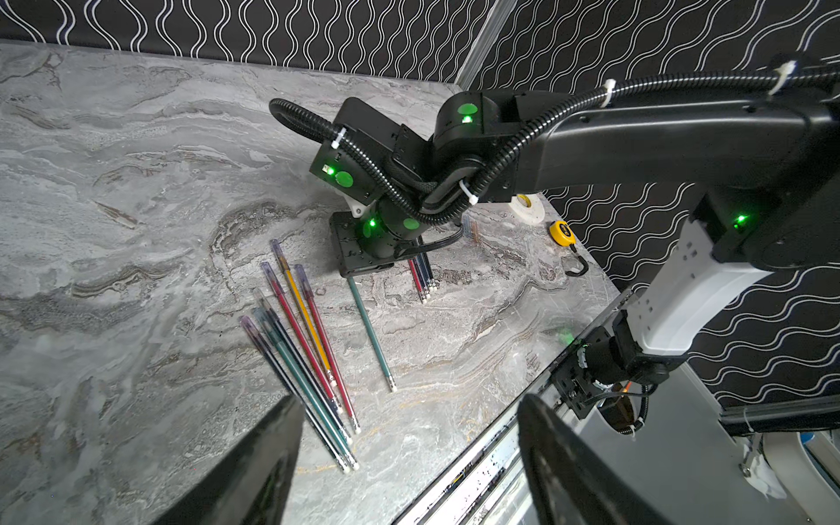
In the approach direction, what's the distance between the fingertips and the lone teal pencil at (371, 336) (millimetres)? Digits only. 234
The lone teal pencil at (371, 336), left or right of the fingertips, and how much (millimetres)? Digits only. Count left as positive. 54
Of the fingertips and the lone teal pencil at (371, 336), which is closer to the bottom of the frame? the fingertips
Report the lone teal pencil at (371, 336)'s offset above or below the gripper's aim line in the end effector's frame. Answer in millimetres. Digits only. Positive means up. -183
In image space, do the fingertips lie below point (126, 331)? yes
